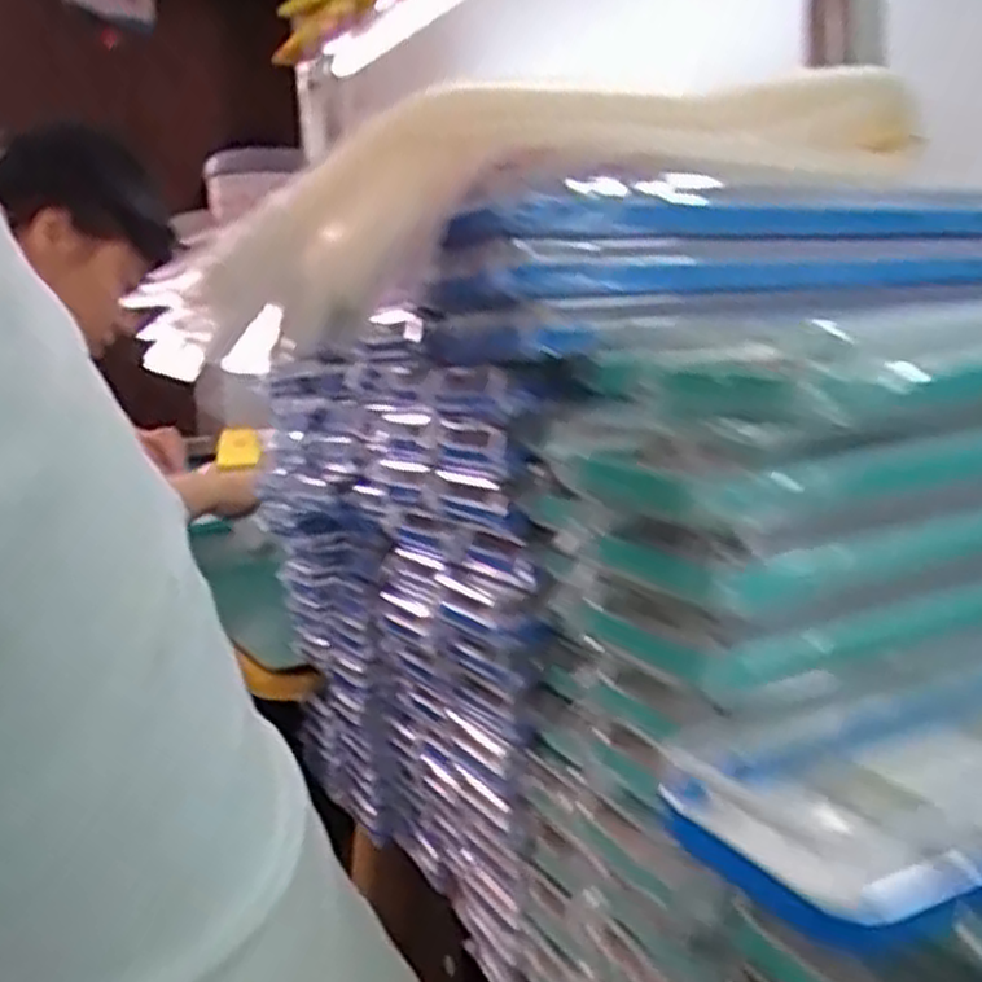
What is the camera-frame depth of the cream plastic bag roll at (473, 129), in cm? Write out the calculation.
Edge pixels: (129, 305), (895, 75)
Physical span across the view ≈ 30.5 cm
Span in pixels = √((895 − 129)² + (305 − 75)²) = 800 px
Focal length ≈ 990 px
Depth = focal length × physical span / span in pixels = 990 × 30.5 / 800 = 37.7 cm
